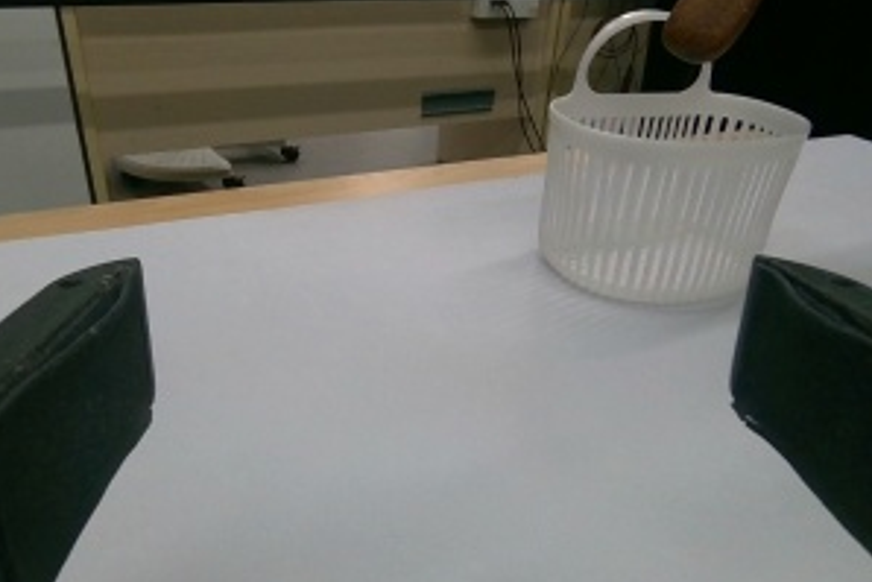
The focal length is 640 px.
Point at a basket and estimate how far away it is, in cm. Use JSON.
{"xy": [671, 165], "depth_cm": 30.2}
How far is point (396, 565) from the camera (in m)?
0.201
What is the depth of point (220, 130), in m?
1.460
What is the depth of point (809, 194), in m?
0.491
